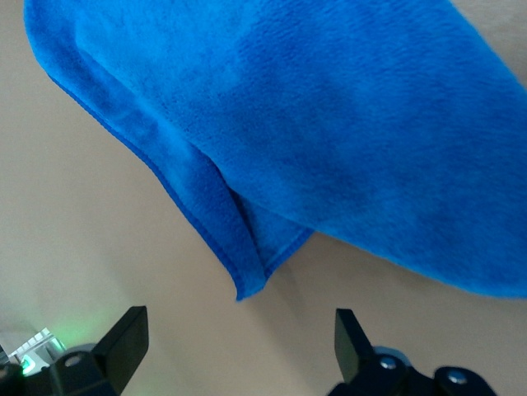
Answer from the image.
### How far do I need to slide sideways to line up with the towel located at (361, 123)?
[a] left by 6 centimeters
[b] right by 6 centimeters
[b]

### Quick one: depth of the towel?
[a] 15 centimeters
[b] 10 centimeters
[a]

